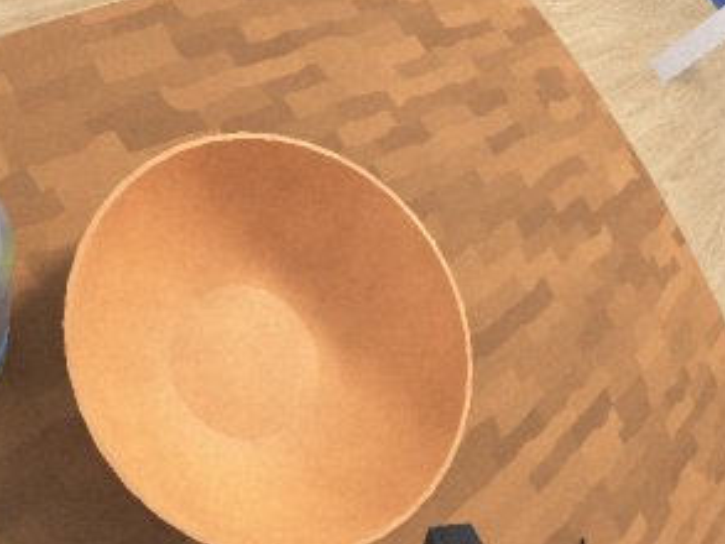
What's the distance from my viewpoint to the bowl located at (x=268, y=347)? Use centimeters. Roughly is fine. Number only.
34
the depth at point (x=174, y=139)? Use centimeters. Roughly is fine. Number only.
36
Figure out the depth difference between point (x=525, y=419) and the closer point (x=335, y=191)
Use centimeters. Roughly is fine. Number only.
8
